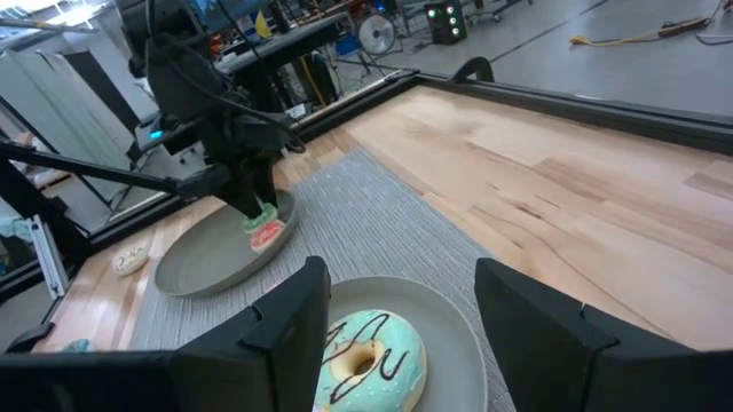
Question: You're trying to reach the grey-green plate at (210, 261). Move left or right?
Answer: Left, no doubt.

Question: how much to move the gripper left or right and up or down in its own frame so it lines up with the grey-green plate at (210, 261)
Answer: It's 210 mm to the left and 172 mm down.

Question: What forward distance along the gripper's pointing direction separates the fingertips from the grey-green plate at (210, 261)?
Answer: Around 318 mm to go.

